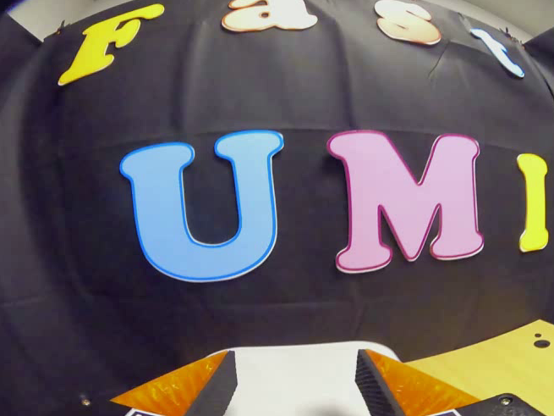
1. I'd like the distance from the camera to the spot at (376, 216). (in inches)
I'd estimate 19.5 inches.
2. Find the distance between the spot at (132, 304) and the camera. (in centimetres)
Looks like 51.7 centimetres.
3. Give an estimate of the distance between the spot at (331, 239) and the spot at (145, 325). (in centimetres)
Roughly 47.4 centimetres in a straight line.
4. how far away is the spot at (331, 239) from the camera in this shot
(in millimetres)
Looks like 503 millimetres.
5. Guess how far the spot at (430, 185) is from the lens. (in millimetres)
Depth: 489 millimetres.
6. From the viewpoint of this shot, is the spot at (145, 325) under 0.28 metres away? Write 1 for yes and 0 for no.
0
